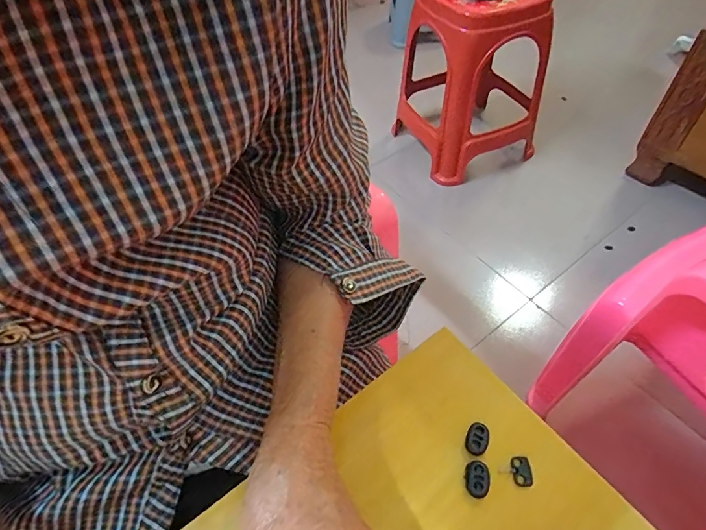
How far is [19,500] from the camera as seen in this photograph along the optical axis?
30.4 centimetres

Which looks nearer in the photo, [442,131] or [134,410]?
[134,410]

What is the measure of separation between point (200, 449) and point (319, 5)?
0.289 meters

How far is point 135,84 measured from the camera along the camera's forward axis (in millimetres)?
166

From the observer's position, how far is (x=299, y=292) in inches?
12.86

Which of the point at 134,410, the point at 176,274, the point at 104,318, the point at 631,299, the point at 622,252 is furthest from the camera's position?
the point at 622,252

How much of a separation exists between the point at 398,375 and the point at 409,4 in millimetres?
1531

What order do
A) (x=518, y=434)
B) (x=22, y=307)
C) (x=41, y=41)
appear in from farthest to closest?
(x=518, y=434) > (x=22, y=307) > (x=41, y=41)

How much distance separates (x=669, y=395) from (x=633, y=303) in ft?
1.066

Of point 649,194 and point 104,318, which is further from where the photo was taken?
point 649,194

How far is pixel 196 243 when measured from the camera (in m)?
0.249

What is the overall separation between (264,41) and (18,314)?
14.3 cm

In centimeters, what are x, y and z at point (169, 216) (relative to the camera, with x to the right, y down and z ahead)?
(-8.1, -2.2, 18.9)

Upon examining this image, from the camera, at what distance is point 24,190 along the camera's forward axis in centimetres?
16.1

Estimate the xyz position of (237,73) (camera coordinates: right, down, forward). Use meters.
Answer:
(-0.047, -0.079, 0.173)

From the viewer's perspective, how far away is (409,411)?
1.010 ft

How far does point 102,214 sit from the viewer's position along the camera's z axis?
0.572ft

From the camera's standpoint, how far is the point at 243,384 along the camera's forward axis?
0.329 metres

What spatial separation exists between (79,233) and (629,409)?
940mm

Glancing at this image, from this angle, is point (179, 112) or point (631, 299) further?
point (631, 299)

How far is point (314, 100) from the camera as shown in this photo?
0.229m

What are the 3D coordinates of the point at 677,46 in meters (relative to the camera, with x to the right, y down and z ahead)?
(1.020, -0.687, 1.278)

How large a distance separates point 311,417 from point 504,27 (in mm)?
894
